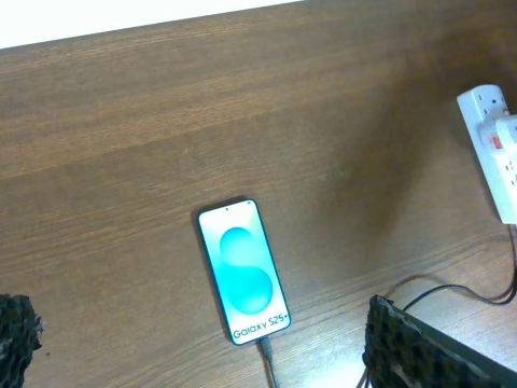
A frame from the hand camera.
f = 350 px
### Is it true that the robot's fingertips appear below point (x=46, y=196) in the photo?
yes

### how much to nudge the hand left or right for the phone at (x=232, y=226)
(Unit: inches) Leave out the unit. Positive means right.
1.1

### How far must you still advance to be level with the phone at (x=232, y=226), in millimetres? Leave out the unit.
286

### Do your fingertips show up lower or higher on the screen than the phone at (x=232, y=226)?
lower

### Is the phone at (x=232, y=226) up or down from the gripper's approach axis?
down

